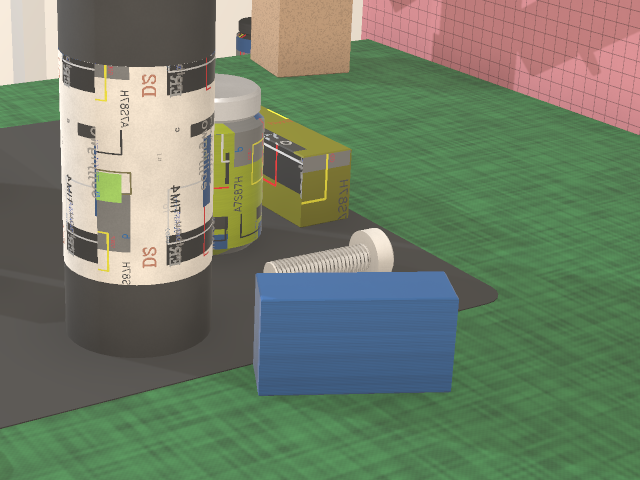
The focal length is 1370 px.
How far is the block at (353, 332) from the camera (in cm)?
65.4
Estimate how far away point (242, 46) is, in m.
1.896
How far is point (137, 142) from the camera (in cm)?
64.7
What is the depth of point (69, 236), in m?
0.683
